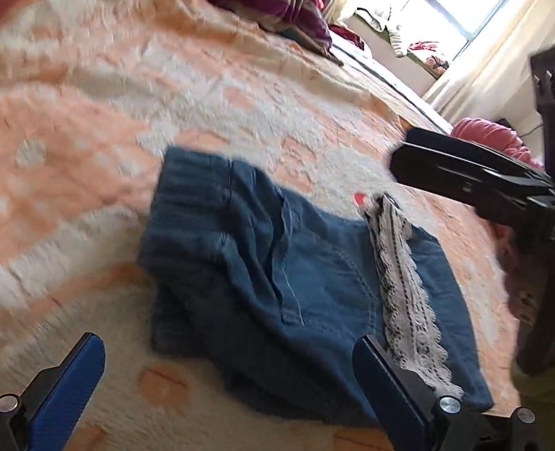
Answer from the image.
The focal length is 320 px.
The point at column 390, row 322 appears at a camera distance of 234 mm.
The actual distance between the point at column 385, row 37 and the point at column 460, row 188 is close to 2996 mm.
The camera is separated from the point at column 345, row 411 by 148 mm.
